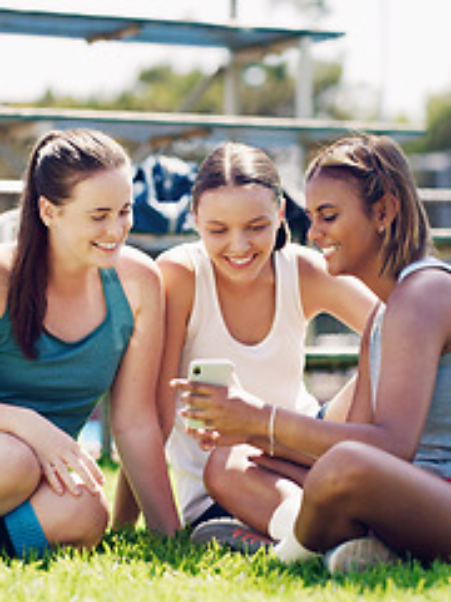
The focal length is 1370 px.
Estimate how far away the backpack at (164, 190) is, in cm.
593.4
